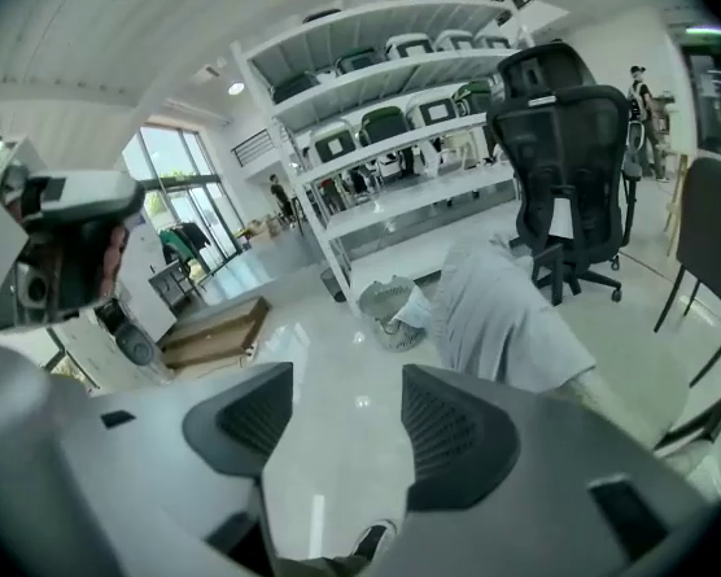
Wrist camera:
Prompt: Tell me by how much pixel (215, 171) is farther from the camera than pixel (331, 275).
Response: 3.14 m.

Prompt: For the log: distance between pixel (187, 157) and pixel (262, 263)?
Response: 4.91 m.

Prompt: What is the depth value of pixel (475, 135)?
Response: 2.88 m.

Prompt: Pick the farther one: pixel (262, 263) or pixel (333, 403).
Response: Pixel (262, 263).

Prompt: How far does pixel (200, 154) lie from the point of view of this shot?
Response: 4.29 m.

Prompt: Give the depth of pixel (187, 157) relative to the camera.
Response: 3.76 m.

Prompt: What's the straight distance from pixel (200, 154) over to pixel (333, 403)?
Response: 7.72 m.

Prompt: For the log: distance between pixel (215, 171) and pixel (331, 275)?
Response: 6.72 m.

